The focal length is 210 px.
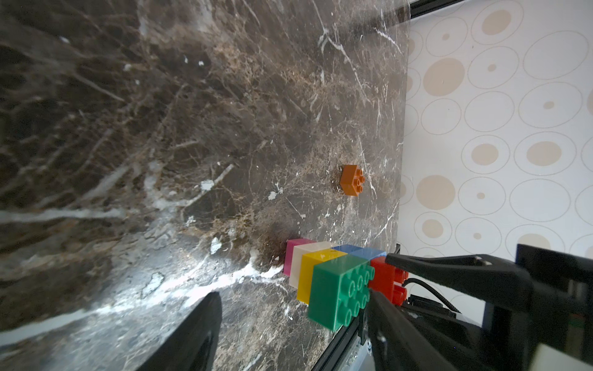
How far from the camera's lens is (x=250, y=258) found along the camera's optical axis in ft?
0.557

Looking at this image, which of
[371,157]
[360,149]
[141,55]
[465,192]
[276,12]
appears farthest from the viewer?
[465,192]

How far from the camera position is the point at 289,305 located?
0.712 ft

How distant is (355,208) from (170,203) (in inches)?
11.66

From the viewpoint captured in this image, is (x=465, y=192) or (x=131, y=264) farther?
(x=465, y=192)

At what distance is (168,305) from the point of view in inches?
4.74

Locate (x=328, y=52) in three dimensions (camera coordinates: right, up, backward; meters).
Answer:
(0.041, 0.149, -0.249)

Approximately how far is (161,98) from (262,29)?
10.1cm

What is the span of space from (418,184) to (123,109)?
2.551ft

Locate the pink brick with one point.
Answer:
[289, 257]

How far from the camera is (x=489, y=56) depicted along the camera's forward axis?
0.577m

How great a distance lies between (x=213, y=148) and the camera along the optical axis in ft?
0.450

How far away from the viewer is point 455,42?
62.1 cm

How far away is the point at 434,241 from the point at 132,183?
2.643 feet

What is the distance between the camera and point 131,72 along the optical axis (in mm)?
100

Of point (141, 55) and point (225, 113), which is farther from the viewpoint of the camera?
point (225, 113)

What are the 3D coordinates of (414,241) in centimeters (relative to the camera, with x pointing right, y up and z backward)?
(41.4, -17.8, -70.9)

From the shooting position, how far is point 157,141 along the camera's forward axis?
0.363 ft
